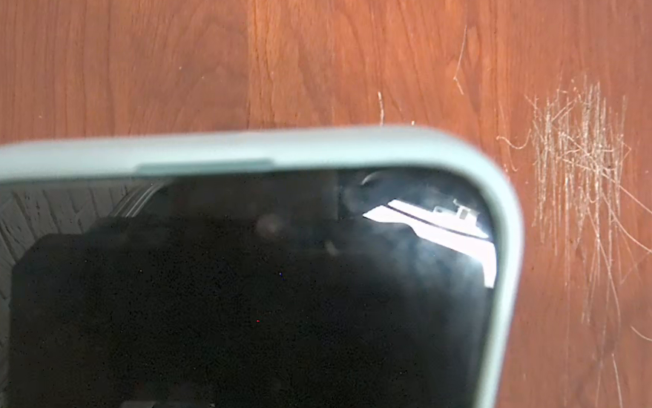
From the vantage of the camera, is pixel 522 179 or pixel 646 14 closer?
pixel 522 179

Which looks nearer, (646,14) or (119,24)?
(119,24)

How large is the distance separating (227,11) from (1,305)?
0.250 metres

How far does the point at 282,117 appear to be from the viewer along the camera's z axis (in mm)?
294

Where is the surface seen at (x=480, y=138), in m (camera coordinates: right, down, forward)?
(0.105, -0.041, 0.385)

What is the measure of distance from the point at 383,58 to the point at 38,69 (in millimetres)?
210

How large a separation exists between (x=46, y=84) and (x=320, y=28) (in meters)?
0.164

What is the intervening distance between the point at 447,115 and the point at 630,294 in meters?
0.233

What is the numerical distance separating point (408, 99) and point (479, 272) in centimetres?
29.2

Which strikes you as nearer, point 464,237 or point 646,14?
point 464,237

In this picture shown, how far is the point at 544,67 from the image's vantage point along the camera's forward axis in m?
0.434

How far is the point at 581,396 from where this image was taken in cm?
41.5

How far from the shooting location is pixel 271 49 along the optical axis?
29.6 centimetres

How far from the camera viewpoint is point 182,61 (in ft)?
0.866

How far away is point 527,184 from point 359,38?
17.0 cm

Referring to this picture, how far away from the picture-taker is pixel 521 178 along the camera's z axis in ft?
1.325

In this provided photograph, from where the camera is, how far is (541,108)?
425mm

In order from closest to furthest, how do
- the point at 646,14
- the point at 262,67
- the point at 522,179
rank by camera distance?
the point at 262,67
the point at 522,179
the point at 646,14

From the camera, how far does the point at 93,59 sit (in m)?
0.238

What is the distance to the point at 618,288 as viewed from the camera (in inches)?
17.96

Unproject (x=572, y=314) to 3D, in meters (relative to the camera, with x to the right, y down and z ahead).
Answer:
(0.186, 0.083, 0.419)

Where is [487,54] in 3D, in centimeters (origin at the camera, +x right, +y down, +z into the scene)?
(11.2, -9.9, 39.9)

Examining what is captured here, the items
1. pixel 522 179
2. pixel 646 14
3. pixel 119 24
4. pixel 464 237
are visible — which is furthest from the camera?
pixel 646 14
